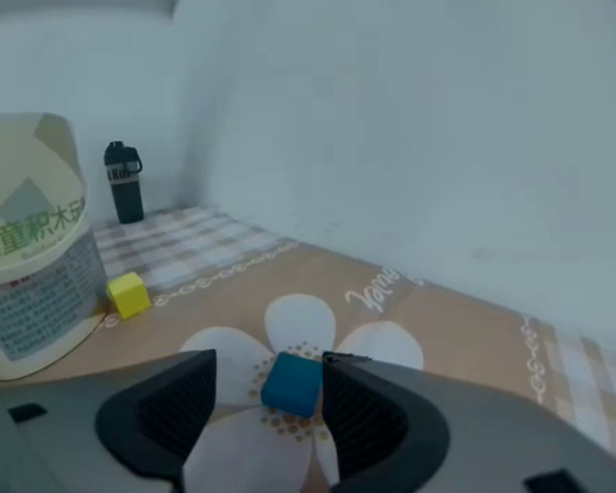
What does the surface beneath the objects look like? The surface is covered with a brown cloth featuring a white flower design and checked areas.
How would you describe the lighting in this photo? Somewhat dim, with a cool cast.
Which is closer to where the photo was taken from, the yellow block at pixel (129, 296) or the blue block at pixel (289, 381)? The blue block.
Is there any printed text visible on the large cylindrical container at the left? Yes, there is.
